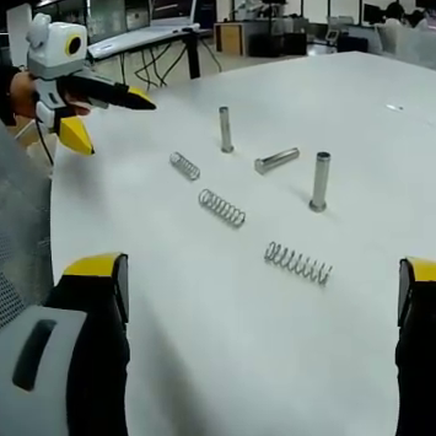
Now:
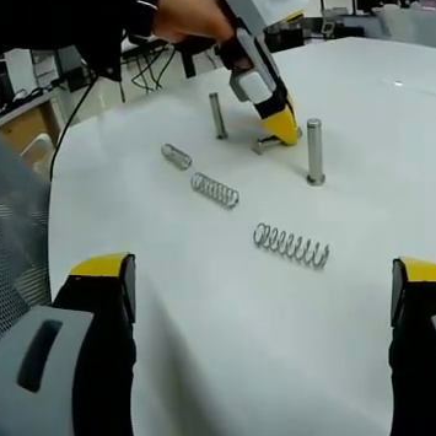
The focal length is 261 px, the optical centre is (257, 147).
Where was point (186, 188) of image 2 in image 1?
[193, 201]
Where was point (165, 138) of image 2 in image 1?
[172, 144]
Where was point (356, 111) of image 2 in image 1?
[359, 136]
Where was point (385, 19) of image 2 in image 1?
[390, 34]
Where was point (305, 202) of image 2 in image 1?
[307, 226]
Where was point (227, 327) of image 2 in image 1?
[235, 339]
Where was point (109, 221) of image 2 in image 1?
[117, 228]
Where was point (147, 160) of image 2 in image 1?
[154, 166]
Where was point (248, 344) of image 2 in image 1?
[253, 354]
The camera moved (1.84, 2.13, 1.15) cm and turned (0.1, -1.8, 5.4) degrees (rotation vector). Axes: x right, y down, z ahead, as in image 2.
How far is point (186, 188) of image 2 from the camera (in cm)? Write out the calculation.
In image 1: (193, 201)
Lens distortion: small
Corrected for the turn = (193, 201) rotated by (-0.1, 1.8, -5.4) degrees = (207, 206)
Disparity in x = 207 - 186 = 21 px
Pixels from centre = 207 - 257 = -50 px
Depth = (focal length × move right - pixels from centre × move ahead) / disparity = (261 × 1.84 - (-50) × 1.15) / 21 = (480.24 - (-57.5)) / 21 = 537.74 / 21 = 25.6 cm
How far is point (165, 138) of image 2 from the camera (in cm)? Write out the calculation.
In image 1: (172, 144)
Lens distortion: too large to triangulate
Depth ≈ 36.2 cm
